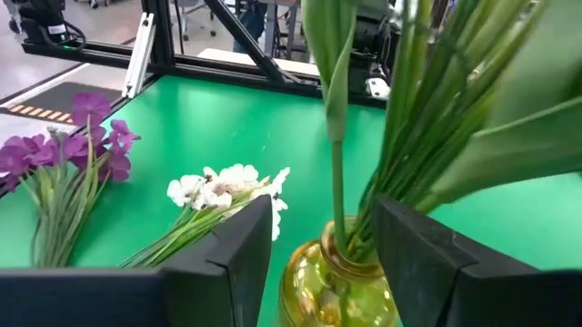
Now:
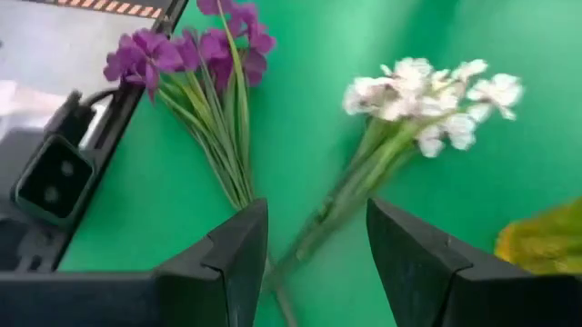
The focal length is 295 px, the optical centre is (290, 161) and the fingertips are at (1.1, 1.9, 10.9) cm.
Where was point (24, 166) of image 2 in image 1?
out of view
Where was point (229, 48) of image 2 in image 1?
[88, 148]
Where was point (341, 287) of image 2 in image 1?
out of view
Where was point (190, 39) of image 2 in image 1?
[56, 140]
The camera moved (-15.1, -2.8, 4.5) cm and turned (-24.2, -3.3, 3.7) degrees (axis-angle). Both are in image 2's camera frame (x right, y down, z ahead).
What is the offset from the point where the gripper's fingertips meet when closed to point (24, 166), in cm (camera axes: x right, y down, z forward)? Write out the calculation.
Match in image 1: out of view, so can't triangulate
Estimated depth ≈ 15.0 cm
Right of the camera ≈ -13.7 cm
Down from the camera ≈ 0.3 cm
From the fingertips = (right, down, depth) − fingertips = (-13.7, 0.3, 15.0) − (1.1, 1.9, 10.9) = (-14.8, -1.6, 4.1) cm
Would the fingertips close on that exact spot? no
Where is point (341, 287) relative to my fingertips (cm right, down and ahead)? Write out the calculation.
Match in image 1: out of view, so can't triangulate
Estimated depth ≈ 18.1 cm
Right of the camera = (x − centre x) × depth ÷ focal length = (341 − 290) × 18.1 ÷ 295 = 3.1 cm
Down from the camera = (y − centre y) × depth ÷ focal length = (287 − 161) × 18.1 ÷ 295 = 7.7 cm
From the fingertips = (right, down, depth) − fingertips = (3.1, 7.7, 18.1) − (1.1, 1.9, 10.9) = (2.0, 5.8, 7.2) cm
Would the fingertips close on that exact spot? no
